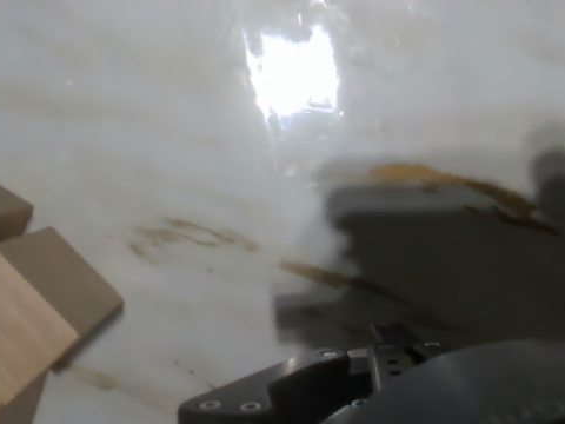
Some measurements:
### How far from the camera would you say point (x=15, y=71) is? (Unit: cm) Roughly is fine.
30

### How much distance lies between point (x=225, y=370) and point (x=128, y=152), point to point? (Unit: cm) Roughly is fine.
14

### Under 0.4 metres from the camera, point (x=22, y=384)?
yes

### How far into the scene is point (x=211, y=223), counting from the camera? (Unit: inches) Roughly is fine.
12

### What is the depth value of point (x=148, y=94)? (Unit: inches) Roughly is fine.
12

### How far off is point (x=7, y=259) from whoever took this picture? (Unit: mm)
259

